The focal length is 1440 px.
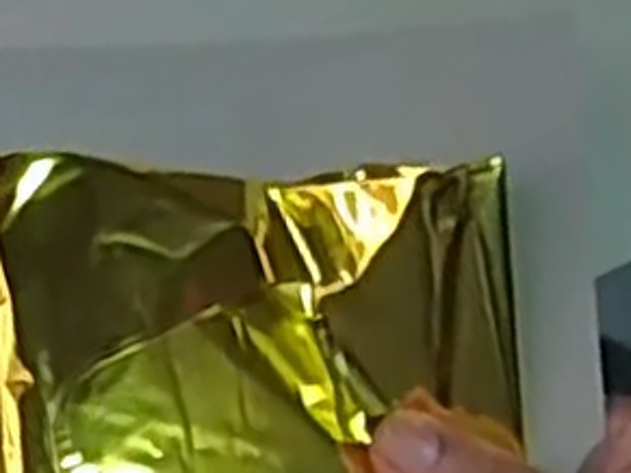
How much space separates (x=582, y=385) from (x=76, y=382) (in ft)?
0.383

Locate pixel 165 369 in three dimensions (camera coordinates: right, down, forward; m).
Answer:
(-0.033, 0.029, 0.313)

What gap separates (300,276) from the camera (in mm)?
342

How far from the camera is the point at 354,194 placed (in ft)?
1.131

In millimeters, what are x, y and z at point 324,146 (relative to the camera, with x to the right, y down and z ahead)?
(2, -21, 351)

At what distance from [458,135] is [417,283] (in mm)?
36

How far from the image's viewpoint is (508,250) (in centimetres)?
33.6

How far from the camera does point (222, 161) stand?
0.348 meters

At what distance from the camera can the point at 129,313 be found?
31.2cm

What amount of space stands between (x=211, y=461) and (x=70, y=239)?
0.190 ft

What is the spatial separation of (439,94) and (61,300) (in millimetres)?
106

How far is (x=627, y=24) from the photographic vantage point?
15.85 inches

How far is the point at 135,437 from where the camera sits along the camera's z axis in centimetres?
30.6

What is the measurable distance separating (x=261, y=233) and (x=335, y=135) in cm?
3.0

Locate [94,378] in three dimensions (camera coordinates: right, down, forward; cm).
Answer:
(-4.7, 3.0, 30.6)

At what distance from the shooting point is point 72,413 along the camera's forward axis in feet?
0.991

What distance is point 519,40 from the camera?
1.162 ft

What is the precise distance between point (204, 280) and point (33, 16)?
89 mm
